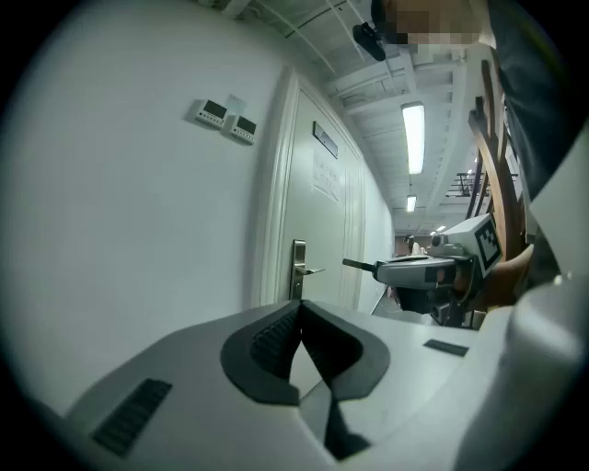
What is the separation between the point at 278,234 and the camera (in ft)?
1.631

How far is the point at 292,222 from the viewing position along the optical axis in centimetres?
56.7

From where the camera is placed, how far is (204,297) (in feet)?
1.031

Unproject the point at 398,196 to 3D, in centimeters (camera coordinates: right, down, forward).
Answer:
(261.3, -95.2, 306.3)

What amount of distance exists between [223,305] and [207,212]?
0.270 meters

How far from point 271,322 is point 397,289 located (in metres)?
0.192

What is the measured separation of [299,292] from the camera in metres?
0.583

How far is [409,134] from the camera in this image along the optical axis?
3.142 feet

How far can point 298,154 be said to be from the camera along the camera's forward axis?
0.593 meters

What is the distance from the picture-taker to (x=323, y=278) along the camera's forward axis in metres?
0.750

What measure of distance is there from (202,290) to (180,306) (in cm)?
7.2

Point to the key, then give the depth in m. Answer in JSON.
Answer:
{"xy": [354, 263], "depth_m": 0.194}

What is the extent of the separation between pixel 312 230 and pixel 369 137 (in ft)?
5.721

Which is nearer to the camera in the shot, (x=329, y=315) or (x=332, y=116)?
(x=329, y=315)

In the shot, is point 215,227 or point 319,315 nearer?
point 319,315

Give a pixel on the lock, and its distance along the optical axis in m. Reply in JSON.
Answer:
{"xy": [299, 269], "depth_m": 0.582}

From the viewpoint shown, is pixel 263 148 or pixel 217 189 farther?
pixel 263 148

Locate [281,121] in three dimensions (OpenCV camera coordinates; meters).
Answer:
(-0.062, -0.447, 0.468)

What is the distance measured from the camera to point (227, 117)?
33.6cm
